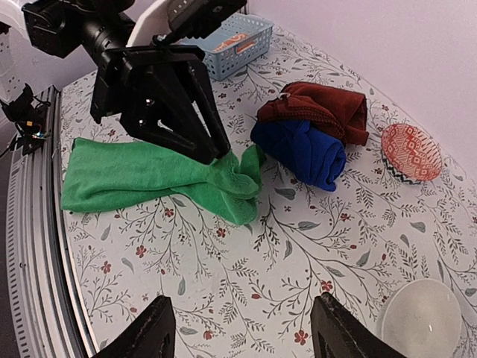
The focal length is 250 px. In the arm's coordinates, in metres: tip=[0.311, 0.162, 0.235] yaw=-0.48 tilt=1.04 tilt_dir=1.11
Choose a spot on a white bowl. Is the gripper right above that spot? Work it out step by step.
White bowl: at (421, 320)
Going straight down, the gripper lands at: (251, 322)
Offset right in the picture ≈ 0.223 m
Offset up in the picture ≈ -0.035 m
Picture right, in the arm's axes = (cos(yaw), sin(yaw)) = (cos(-0.48), sin(-0.48)) = (0.887, -0.462)
Picture up, in the arm's axes = (-sin(yaw), cos(yaw)) = (0.462, 0.887)
Move = offset right × picture right + offset up × picture up = 0.223 × (0.887, -0.462) + (-0.035) × (0.462, 0.887) = (0.182, -0.134) m
Target = tip + move = (0.311, 0.162) + (0.182, -0.134) = (0.493, 0.028) m
Length of the move = √(0.182² + (-0.134)²) = 0.226 m
Lined up (within 0.02 m)? 0.226 ≥ 0.02, so no
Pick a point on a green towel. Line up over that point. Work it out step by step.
Green towel: at (118, 175)
Going straight down, the gripper lands at: (251, 322)
Offset right in the picture ≈ -0.209 m
Offset up in the picture ≈ 0.214 m
Picture right, in the arm's axes = (cos(yaw), sin(yaw)) = (cos(-0.48), sin(-0.48)) = (0.887, -0.462)
Picture up, in the arm's axes = (-sin(yaw), cos(yaw)) = (0.462, 0.887)
Move = offset right × picture right + offset up × picture up = -0.209 × (0.887, -0.462) + 0.214 × (0.462, 0.887) = (-0.087, 0.286) m
Target = tip + move = (0.311, 0.162) + (-0.087, 0.286) = (0.224, 0.448) m
Length of the move = √((-0.087)² + 0.286²) = 0.299 m
Already lined up (within 0.02 m)? 0.299 ≥ 0.02, so no
